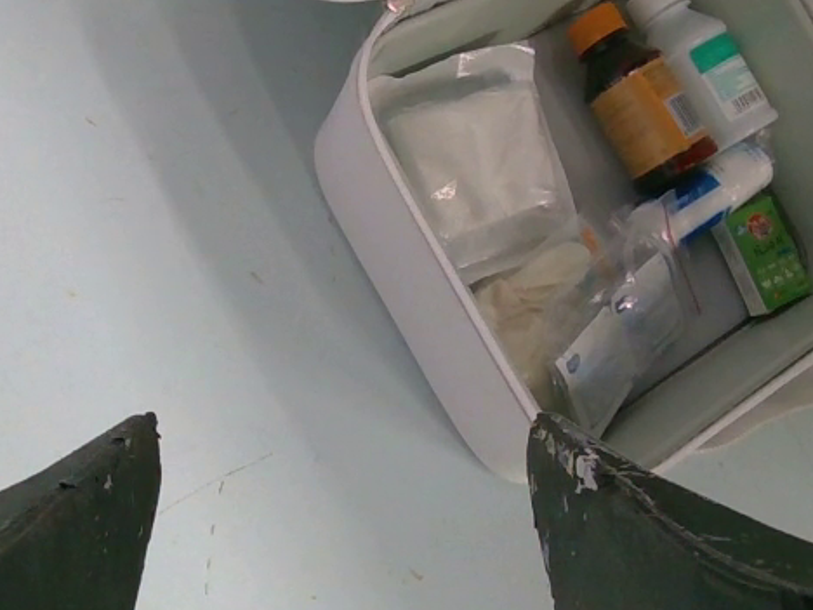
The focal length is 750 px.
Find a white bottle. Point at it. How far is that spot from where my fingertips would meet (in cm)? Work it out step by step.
Where the fingertips would meet: pixel (341, 434), depth: about 14.9 cm
White bottle: pixel (688, 37), depth: about 40.0 cm
Forward = object depth - fingertip depth = 40.0 - 14.9 = 25.1 cm
Right of the fingertips: about 18.4 cm
Down from the fingertips: about -18.1 cm
Distance = sqrt(forward^2 + right^2 + down^2) = sqrt(25.1^2 + 18.4^2 + (-18.1)^2) = 36.0 cm
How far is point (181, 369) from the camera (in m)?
0.354
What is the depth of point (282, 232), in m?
0.376
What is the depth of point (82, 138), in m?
0.360
